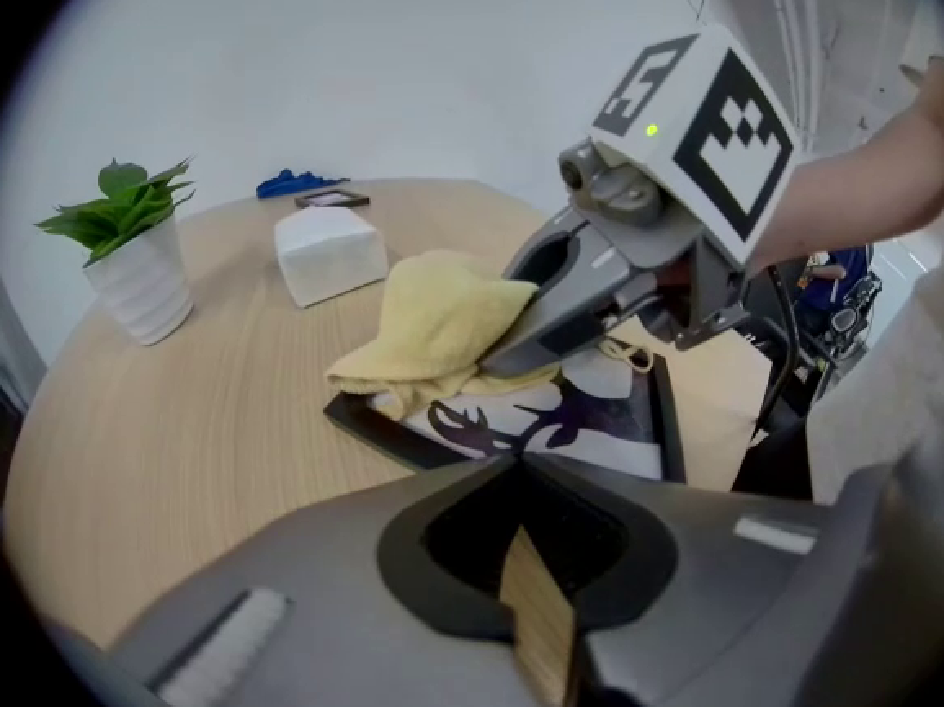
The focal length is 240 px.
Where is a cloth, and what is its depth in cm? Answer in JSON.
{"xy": [446, 309], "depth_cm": 11.2}
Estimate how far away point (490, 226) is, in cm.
41.7
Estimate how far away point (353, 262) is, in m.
0.195
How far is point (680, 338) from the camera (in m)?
0.137
